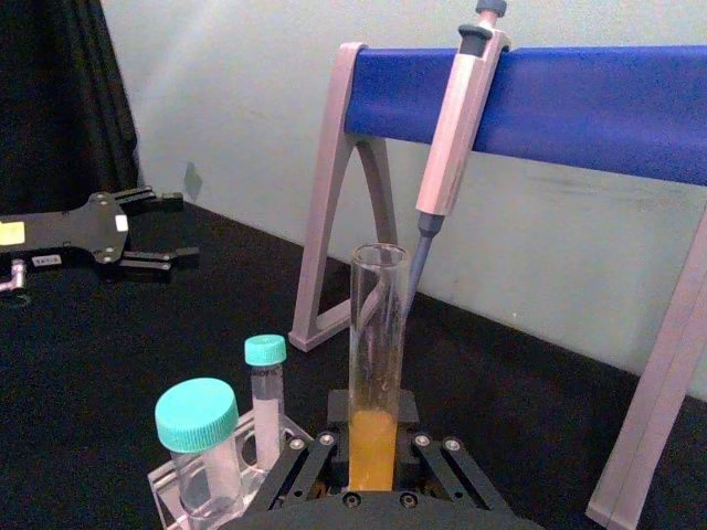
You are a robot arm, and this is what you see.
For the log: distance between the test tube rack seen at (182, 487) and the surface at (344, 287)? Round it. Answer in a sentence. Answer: From the test tube rack seen at (182, 487) to the surface at (344, 287) it is 0.36 m.
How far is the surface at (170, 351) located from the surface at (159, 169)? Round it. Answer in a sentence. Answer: Between the surface at (170, 351) and the surface at (159, 169), the distance is 0.57 m.
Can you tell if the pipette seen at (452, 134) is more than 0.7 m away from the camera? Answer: no
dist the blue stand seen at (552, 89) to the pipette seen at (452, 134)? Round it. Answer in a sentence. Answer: The distance separating the blue stand seen at (552, 89) and the pipette seen at (452, 134) is roughly 0.06 m.
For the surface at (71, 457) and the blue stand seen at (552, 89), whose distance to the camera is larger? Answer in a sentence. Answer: Between the surface at (71, 457) and the blue stand seen at (552, 89), the greater distance from the camera belongs to the surface at (71, 457).
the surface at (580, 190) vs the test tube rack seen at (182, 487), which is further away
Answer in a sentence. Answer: Between the test tube rack seen at (182, 487) and the surface at (580, 190), the one that lies farther from the camera is the surface at (580, 190).
